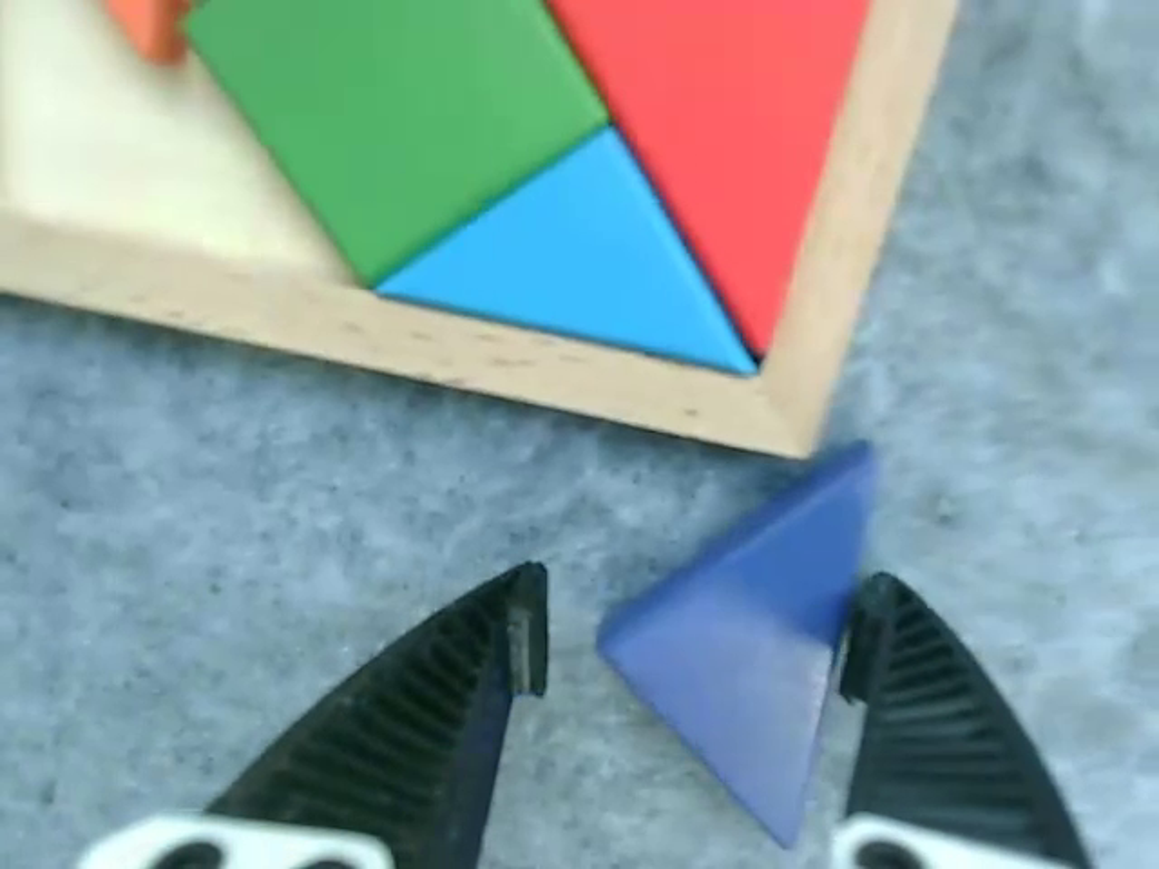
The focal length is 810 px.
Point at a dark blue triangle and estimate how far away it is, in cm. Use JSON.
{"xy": [752, 634], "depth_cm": 11.3}
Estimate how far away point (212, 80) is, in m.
0.098
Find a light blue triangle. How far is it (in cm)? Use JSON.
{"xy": [580, 256], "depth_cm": 9.7}
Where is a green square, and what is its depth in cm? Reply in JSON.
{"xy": [392, 127], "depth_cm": 9.3}
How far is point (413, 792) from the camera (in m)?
0.082
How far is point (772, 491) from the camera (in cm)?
11.5
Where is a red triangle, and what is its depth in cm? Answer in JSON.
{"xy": [727, 127], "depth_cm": 9.2}
